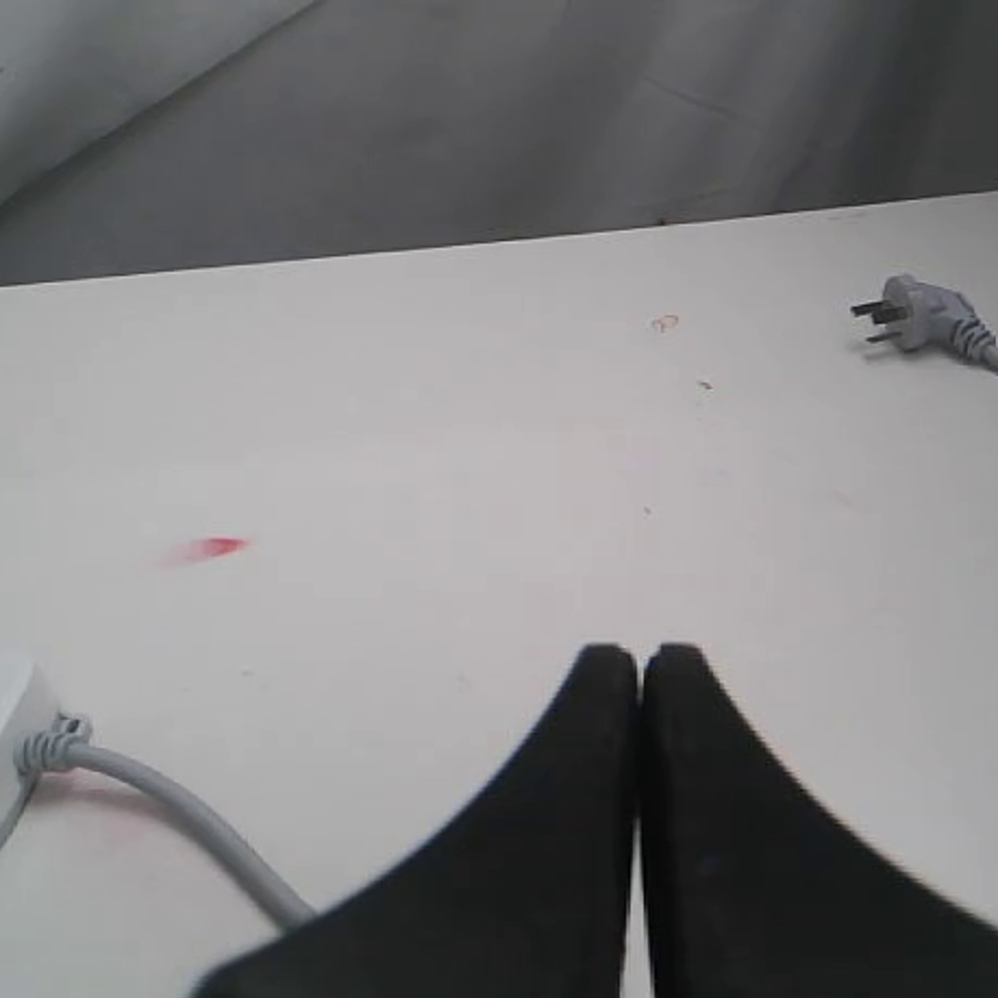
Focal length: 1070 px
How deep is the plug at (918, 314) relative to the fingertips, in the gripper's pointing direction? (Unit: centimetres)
39.7 centimetres.
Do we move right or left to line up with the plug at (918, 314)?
Right.
